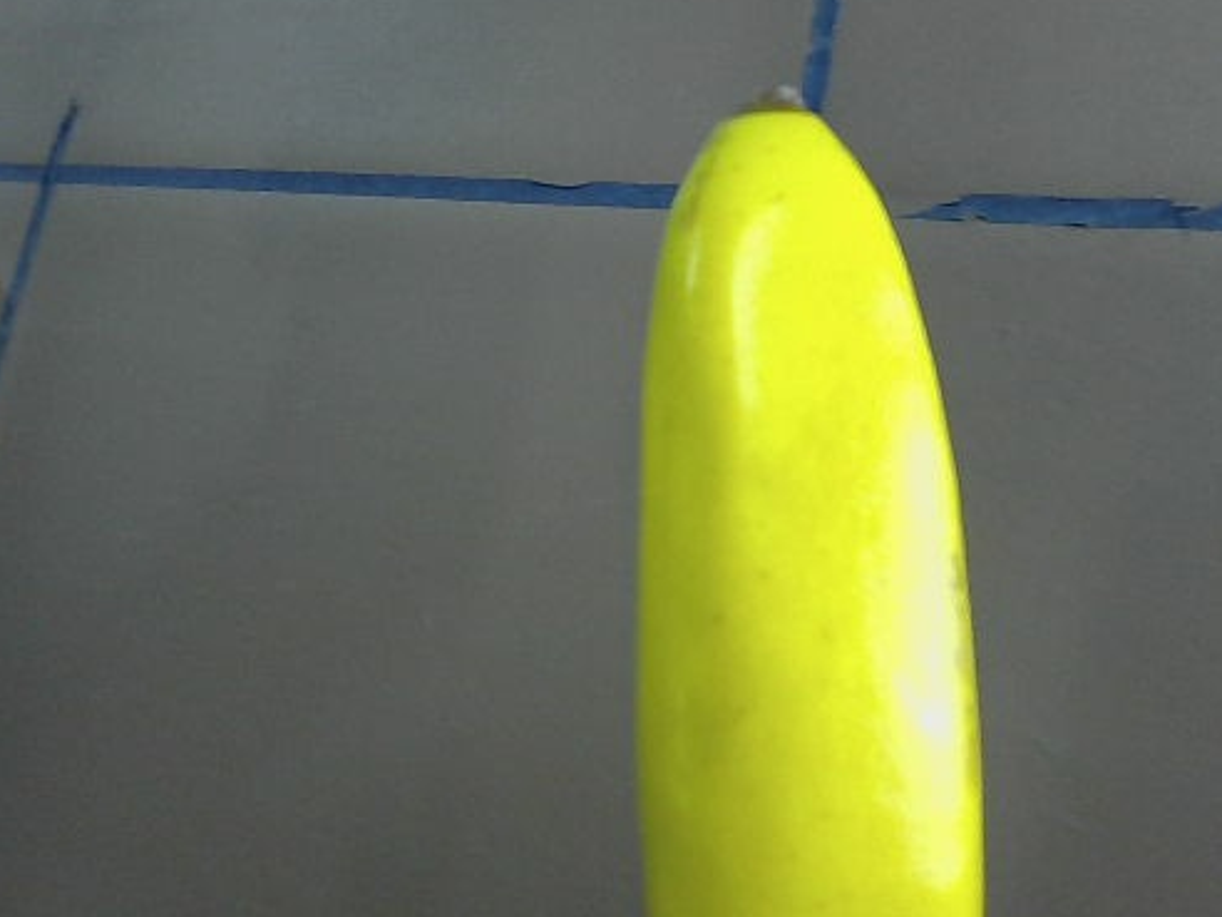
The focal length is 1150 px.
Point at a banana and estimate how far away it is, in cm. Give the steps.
Pixel: (805, 642)
Edge pixels: (641, 544), (959, 535)
Span in the image = √((959 − 641)² + (544 − 535)²) = 318 px
Real span ≈ 3.5 cm
Depth = focal length × real span / span in the image = 1150 × 3.5 / 318 = 12.7 cm
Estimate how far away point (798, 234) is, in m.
0.134
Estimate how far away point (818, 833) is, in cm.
11.2
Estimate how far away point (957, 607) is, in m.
0.122
